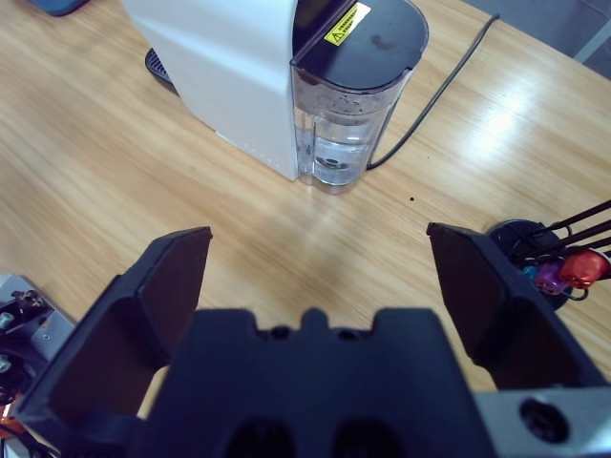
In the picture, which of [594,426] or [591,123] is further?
[591,123]

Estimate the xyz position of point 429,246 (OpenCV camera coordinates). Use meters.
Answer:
(0.135, 0.005, 0.331)

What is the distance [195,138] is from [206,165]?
42 mm

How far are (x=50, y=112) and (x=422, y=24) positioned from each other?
463 mm

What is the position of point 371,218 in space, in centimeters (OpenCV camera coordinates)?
(7.0, -2.9, 33.9)

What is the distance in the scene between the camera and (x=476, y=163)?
362 mm

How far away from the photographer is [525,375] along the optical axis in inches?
2.75

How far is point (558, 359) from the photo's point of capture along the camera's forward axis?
2.37 inches

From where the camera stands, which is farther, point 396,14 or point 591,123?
point 591,123

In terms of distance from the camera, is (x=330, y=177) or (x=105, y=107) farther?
(x=105, y=107)

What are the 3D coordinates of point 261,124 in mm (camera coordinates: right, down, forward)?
(-51, -114, 273)

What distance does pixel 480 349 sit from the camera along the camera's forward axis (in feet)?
0.27

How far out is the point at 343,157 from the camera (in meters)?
0.27

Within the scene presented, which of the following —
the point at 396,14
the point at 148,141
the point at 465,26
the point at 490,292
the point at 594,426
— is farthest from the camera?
the point at 465,26

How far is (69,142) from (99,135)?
4.0 cm

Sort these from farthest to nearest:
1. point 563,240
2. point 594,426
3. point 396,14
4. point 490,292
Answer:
point 563,240
point 396,14
point 490,292
point 594,426

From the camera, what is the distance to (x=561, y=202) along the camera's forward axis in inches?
13.76

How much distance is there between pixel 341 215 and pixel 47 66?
47.4 cm

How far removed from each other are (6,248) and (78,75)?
0.25m

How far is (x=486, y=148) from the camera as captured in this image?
368 mm

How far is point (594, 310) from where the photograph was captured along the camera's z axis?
31.5 centimetres

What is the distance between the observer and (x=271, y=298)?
12.26 inches

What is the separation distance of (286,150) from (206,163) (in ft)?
0.41
